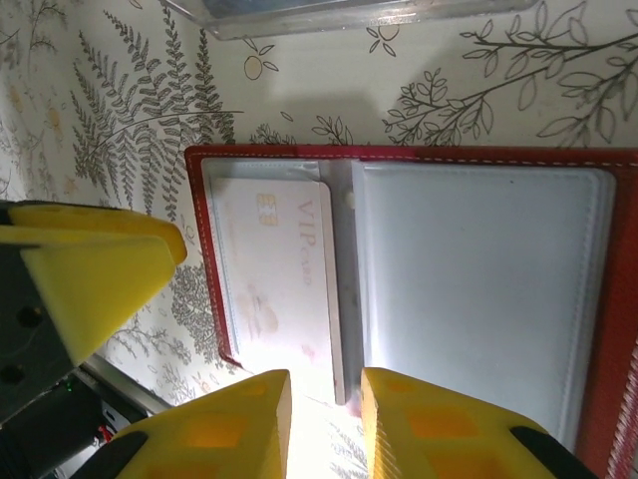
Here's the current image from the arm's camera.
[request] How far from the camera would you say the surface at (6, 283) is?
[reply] In this image, the depth of the surface at (6, 283) is roughly 10.0 cm.
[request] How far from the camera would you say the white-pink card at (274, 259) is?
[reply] In this image, the depth of the white-pink card at (274, 259) is roughly 14.4 cm.
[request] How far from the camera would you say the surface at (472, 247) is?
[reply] In this image, the depth of the surface at (472, 247) is roughly 9.9 cm.
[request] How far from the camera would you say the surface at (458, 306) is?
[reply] In this image, the depth of the surface at (458, 306) is roughly 10.5 cm.
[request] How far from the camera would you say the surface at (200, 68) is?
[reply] In this image, the depth of the surface at (200, 68) is roughly 14.9 cm.
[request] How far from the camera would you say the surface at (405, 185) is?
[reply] In this image, the depth of the surface at (405, 185) is roughly 10.5 cm.
